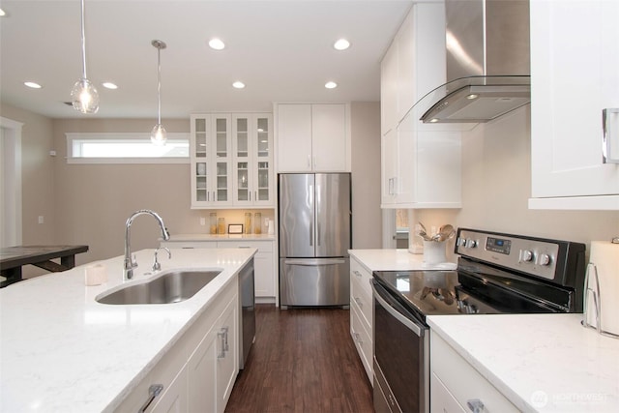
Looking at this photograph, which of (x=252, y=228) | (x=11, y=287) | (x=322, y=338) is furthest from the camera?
(x=252, y=228)

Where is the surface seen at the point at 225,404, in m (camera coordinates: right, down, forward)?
(-0.51, 1.21, 1.72)

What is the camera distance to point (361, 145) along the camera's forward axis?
147 inches

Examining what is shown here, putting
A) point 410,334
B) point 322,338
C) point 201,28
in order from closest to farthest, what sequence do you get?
1. point 410,334
2. point 201,28
3. point 322,338

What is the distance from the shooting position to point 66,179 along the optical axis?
170 inches

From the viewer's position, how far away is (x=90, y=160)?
4.33m

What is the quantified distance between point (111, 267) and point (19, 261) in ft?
2.47

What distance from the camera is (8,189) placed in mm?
3758

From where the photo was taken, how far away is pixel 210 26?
2111mm

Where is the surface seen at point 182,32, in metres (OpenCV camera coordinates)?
(-0.98, -1.34, 2.17)

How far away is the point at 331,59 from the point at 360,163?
1.45m

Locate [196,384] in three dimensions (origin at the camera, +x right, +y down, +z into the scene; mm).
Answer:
(-477, 753, 1191)

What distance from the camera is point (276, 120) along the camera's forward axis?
3701 millimetres

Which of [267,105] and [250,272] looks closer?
[250,272]

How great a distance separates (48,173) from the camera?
423 cm

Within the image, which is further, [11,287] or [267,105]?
[267,105]

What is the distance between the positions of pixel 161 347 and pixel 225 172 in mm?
3488

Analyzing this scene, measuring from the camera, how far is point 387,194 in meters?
2.43

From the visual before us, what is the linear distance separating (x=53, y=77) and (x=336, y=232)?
3506 mm

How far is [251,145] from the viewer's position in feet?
13.3

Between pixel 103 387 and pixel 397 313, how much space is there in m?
1.05

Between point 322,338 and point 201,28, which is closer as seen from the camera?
point 201,28

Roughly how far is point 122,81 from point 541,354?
390 centimetres
